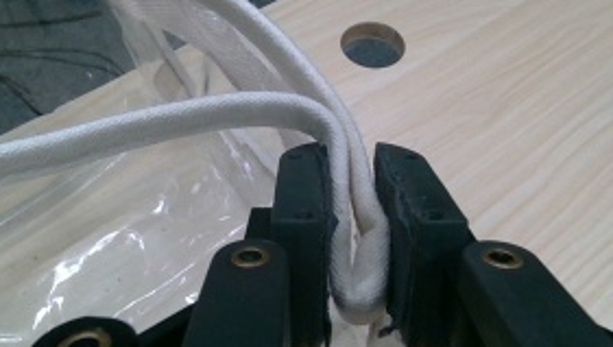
[request] i need the depth for the surface at x=522, y=7
Answer in inches. Round it.
[reply] The surface at x=522, y=7 sits about 15 in away.
[request] the surface at x=409, y=306 further from lens than the surface at x=424, y=20
Reply YES or NO.
[reply] NO
[request] depth from camera for the surface at x=439, y=245
Answer in inches. Round it.
[reply] The surface at x=439, y=245 sits about 3 in away.
[request] Okay, the surface at x=208, y=297 versus the surface at x=254, y=193: which one's closer to the camera?
[reply] The surface at x=208, y=297 is closest.
[request] From the camera, how far is the surface at x=406, y=118 in inches? Round it.
[reply] 13 in.
[request] Straight-line distance, the surface at x=424, y=20 to the surface at x=406, y=118 in inches? Round it.
[reply] approx 4 in
